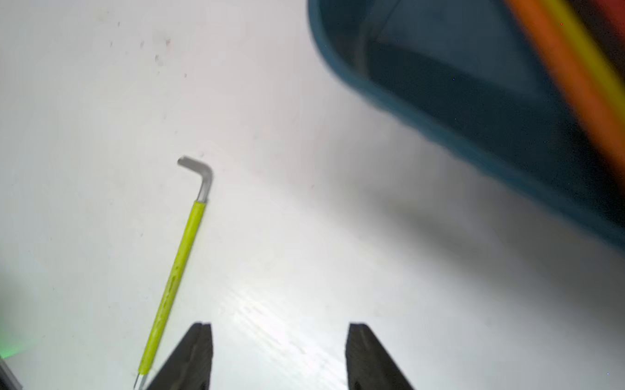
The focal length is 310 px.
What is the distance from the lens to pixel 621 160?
15.7 centimetres

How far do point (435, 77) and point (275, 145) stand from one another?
104 mm

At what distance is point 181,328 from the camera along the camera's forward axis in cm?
21.7

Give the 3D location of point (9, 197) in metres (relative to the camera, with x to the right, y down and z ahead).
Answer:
(-0.291, 0.003, 0.262)

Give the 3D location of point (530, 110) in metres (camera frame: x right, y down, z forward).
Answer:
(0.114, -0.043, 0.179)

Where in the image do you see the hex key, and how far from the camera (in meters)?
[174, 276], 0.216 meters

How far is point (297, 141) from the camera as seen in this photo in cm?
20.6

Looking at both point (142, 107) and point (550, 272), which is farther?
point (142, 107)

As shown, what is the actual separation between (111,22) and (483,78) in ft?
0.965

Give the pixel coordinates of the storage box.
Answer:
(354,47)

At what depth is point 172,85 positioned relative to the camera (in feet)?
0.750

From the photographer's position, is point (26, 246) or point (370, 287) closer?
point (370, 287)

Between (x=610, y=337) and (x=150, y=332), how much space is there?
263 millimetres

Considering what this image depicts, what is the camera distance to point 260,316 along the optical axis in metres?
0.206

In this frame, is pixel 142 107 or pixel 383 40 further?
pixel 142 107

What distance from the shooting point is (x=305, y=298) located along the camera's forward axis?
0.200 m

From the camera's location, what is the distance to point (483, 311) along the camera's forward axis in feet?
0.597

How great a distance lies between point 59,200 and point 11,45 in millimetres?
179

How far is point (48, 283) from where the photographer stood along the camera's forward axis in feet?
0.805
